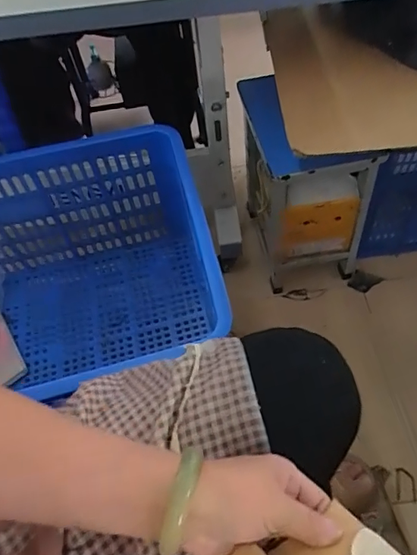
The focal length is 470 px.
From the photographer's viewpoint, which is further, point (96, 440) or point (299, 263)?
point (299, 263)

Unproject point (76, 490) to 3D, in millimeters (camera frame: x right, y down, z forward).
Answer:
(-83, 134, 320)

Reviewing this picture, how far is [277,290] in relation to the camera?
1223 millimetres

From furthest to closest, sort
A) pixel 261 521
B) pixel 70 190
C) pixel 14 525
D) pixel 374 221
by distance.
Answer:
pixel 374 221 → pixel 70 190 → pixel 14 525 → pixel 261 521

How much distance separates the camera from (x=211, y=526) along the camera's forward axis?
1.030ft

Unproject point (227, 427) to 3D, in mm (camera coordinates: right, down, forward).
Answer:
(16, 120, 397)

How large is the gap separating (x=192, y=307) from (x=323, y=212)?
35.3 centimetres

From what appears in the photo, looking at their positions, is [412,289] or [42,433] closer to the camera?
[42,433]

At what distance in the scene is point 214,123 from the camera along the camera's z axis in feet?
3.29

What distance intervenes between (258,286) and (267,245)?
0.14 meters

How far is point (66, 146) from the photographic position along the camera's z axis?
743 millimetres

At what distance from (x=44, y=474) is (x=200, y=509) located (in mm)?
103

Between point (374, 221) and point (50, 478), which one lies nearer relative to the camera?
point (50, 478)

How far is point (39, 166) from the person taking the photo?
2.538 feet

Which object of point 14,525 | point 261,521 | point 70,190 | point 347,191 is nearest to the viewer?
point 261,521

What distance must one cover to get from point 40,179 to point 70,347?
1.024 ft

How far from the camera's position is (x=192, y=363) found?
0.43m

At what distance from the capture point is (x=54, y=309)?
36.25 inches

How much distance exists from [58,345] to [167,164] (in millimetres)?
393

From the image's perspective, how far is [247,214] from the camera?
4.479 feet

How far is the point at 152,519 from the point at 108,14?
687mm

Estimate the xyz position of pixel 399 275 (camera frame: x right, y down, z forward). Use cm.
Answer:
(49.9, -0.6, 121.2)

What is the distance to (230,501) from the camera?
316mm
